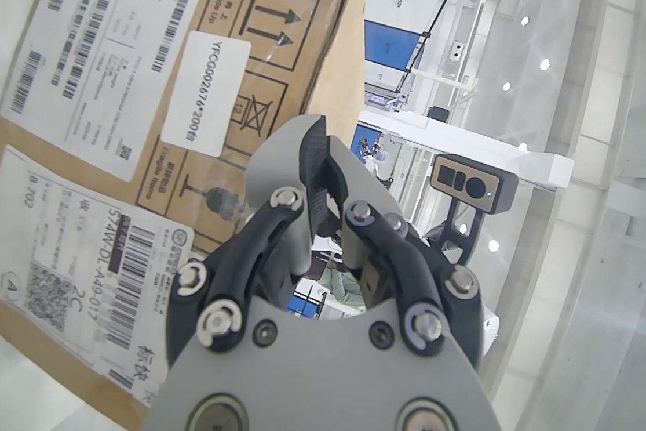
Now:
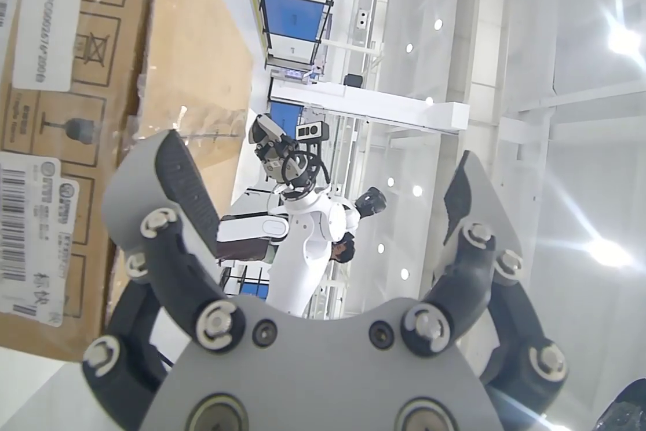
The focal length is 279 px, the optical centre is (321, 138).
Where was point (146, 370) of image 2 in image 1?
on the gripper
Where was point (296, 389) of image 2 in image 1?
on the gripper
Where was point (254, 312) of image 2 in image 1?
on the gripper
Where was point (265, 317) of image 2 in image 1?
on the gripper
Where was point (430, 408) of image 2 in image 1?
on the gripper
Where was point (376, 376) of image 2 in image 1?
on the gripper
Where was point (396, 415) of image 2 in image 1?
on the gripper
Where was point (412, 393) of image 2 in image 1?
on the gripper
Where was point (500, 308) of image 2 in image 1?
on the gripper
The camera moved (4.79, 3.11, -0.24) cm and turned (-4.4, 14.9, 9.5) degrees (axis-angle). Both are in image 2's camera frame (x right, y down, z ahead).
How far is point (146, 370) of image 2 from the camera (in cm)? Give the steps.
Match in image 1: it moves with the camera, so can't triangulate
Depth by eye: about 6.3 cm
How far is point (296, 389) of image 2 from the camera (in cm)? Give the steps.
Match in image 1: it moves with the camera, so can't triangulate
Depth by eye: about 4.7 cm
